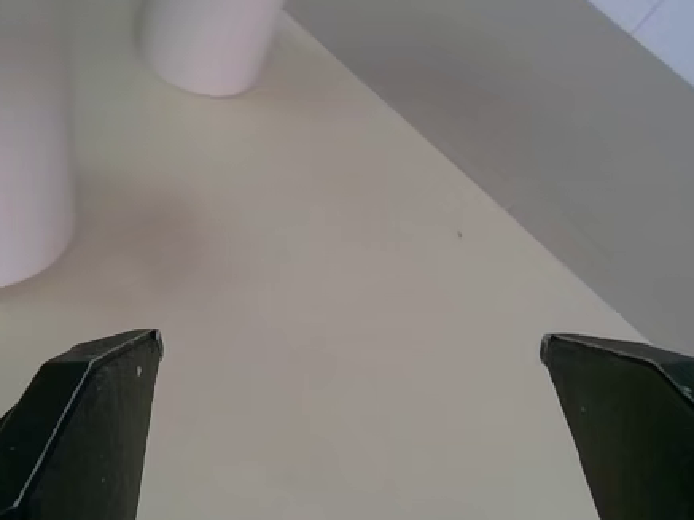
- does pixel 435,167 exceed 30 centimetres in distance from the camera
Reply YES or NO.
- YES
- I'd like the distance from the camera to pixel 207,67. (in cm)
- Pixel 207,67 sits about 36.4 centimetres away.
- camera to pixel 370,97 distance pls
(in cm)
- Roughly 48.8 centimetres.
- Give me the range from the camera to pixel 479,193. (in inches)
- Maybe 18.7 inches.
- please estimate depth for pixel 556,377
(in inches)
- The depth is 4.0 inches.
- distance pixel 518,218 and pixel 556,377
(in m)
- 0.391 metres or so.
